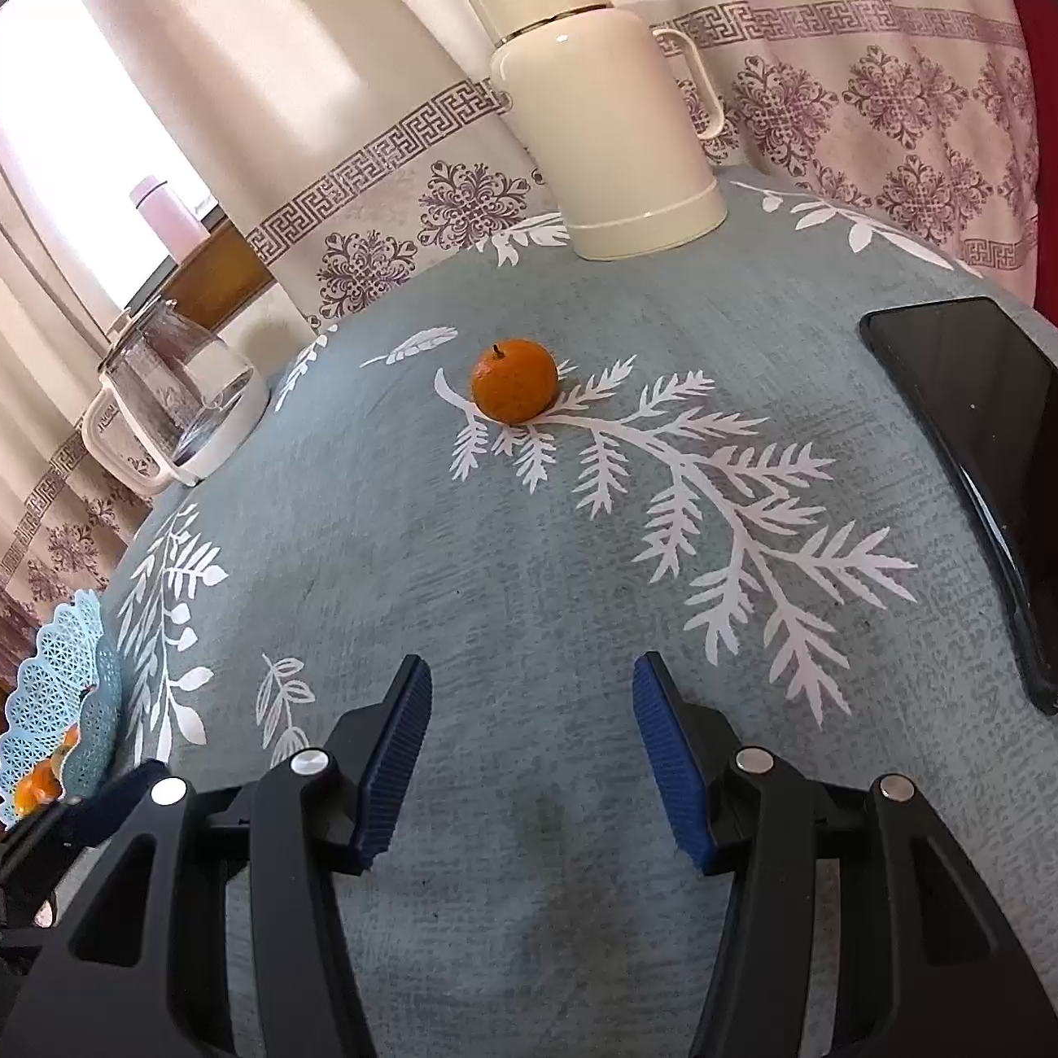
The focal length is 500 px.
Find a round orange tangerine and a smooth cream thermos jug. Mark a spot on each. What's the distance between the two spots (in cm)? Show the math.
Round orange tangerine: pixel (513, 380), depth ≈ 21.0 cm
Smooth cream thermos jug: pixel (609, 137), depth ≈ 23.9 cm
Offset across the image ≈ 19.2 cm
Depth offset = 23.9 - 21.0 = 2.9 cm
Straight-line distance = sqrt(offset across the image^2 + depth offset^2) = sqrt(19.2^2 + 2.9^2) = 19.4 cm
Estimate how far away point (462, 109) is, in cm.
37.3
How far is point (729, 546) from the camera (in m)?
0.139
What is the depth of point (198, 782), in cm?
17.7
